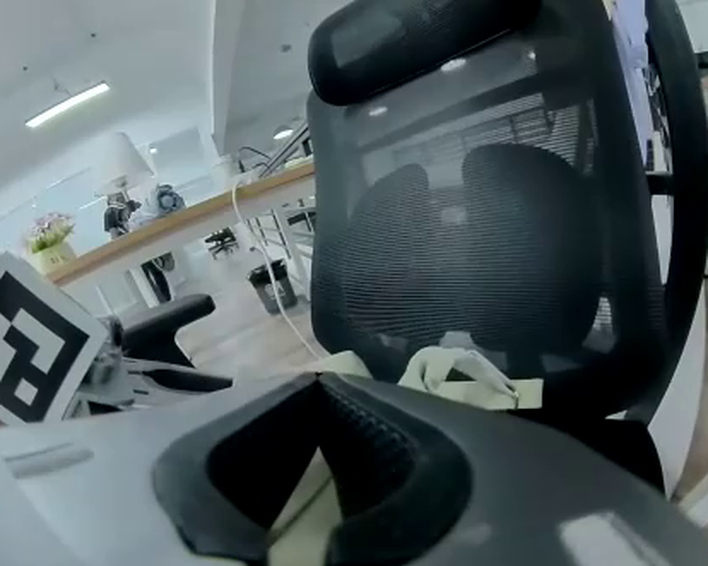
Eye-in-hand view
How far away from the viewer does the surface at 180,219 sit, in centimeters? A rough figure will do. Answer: 46 cm
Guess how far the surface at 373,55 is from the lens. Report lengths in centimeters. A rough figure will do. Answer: 30 cm
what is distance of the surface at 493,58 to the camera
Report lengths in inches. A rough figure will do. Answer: 9 in
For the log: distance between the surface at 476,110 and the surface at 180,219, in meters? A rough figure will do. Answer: 0.56 m
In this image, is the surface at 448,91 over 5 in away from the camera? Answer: yes
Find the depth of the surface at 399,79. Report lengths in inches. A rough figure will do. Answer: 13 in
